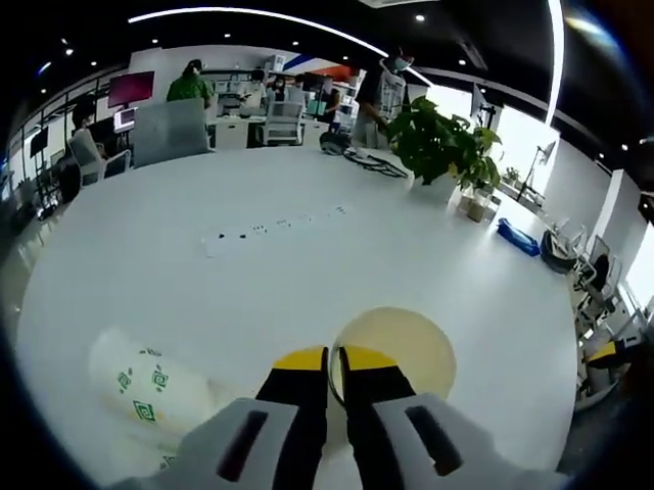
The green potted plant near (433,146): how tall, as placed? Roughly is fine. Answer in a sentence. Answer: Its top is 26 cm up.
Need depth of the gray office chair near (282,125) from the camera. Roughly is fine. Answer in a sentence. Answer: The gray office chair near (282,125) sits about 240 cm away.
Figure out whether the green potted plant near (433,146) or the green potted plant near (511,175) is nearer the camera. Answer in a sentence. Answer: The green potted plant near (433,146) is closest.
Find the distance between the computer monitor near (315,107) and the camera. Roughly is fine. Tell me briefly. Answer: Close to 326 cm.
